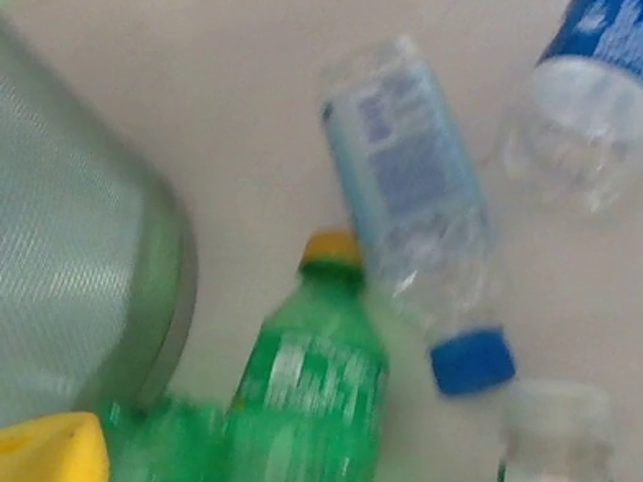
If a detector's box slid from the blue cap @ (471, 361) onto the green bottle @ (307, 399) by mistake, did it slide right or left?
left
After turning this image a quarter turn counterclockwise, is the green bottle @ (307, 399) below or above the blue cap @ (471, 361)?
below
